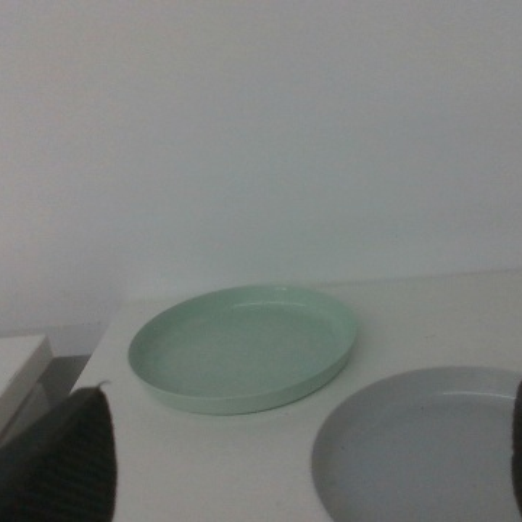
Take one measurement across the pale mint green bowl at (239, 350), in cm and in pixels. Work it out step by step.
Actual span ~ 18.4 cm
Edges: (136, 371), (356, 327)
Apparent span = sqrt((356 - 136)**2 + (371 - 327)**2) = 224 px
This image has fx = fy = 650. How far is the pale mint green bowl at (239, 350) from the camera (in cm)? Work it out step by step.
Depth = focal length * actual span / apparent span = 650 * 18.4 / 224 = 53.4 cm
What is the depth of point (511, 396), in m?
0.45
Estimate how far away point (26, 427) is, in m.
0.55
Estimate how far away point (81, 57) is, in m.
0.58
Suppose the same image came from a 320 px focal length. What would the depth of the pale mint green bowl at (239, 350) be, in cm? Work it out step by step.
Depth = focal length * actual span / apparent span = 320 * 18.4 / 224 = 26.3 cm
